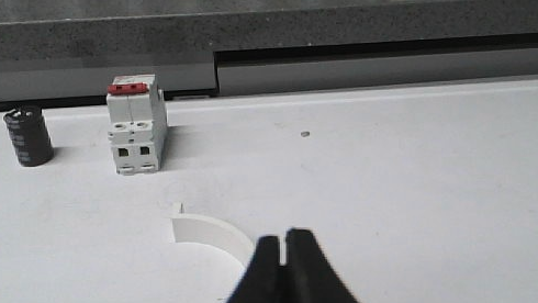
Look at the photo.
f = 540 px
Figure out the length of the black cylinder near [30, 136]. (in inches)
2.1 inches
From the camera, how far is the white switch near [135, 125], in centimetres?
44.7 centimetres
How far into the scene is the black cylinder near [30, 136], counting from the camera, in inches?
18.4 inches
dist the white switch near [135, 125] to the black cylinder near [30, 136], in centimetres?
9.8 centimetres
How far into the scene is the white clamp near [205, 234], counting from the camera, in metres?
0.377 metres
